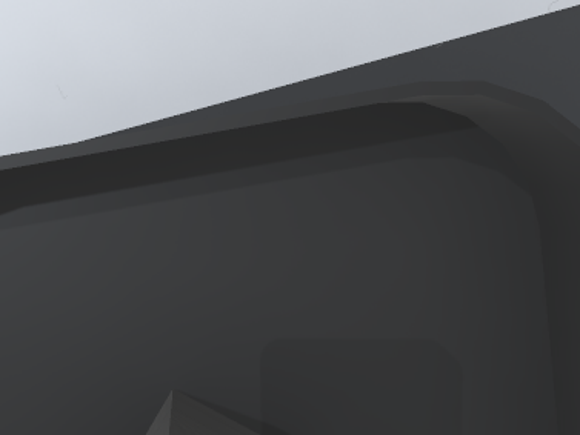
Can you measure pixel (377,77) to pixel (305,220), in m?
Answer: 0.043m
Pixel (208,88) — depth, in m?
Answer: 0.205m
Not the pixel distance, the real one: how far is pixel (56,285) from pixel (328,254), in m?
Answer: 0.076m
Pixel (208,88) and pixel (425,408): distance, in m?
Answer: 0.111m
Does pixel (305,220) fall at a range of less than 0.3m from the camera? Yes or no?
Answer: yes
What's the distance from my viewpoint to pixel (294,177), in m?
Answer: 0.207m
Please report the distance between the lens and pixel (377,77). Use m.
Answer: 0.210m
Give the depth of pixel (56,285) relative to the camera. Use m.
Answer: 0.202m
